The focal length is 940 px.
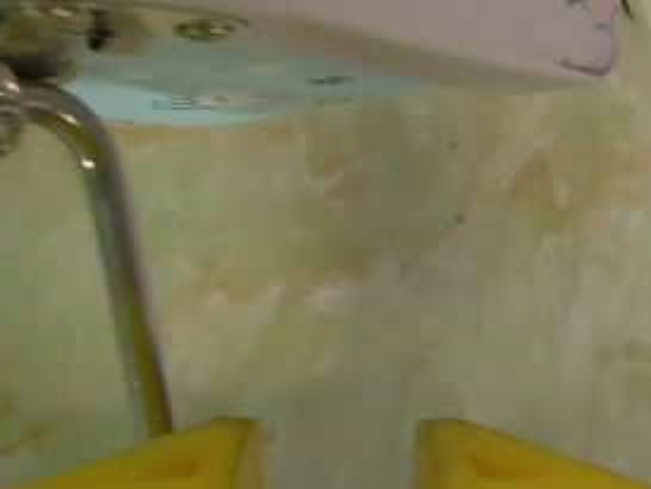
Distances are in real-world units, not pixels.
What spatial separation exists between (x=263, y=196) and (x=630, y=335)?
211mm

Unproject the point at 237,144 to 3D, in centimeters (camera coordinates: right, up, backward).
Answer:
(-1.7, 1.9, -17.6)

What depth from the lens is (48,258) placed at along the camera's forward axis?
141mm

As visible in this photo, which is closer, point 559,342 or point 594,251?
point 559,342

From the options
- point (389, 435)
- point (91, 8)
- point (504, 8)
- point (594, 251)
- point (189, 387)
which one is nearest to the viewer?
point (91, 8)

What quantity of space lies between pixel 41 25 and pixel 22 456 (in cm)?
8.7

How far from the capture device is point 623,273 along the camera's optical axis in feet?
1.14

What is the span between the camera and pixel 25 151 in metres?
0.14

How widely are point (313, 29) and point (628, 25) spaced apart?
336 millimetres

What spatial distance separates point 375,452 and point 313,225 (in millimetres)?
52

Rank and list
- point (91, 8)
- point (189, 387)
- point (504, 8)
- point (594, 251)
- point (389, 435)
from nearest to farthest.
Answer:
point (91, 8) < point (504, 8) < point (189, 387) < point (389, 435) < point (594, 251)

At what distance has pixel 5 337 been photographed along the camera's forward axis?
13.4 cm

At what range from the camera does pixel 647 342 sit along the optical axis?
36.3 centimetres

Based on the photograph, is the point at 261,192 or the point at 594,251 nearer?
the point at 261,192

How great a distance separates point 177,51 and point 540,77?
50 mm

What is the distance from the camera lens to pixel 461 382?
24.2cm

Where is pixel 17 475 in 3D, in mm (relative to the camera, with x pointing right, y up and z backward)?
(-43, -32, -136)

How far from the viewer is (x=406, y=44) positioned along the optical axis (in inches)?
3.27

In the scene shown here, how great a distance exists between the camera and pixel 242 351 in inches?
6.91

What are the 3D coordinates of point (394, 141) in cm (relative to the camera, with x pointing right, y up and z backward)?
(1.7, 2.5, -22.2)

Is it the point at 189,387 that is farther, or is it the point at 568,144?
the point at 568,144

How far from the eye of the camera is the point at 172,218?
162 mm

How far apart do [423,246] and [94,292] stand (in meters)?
0.10
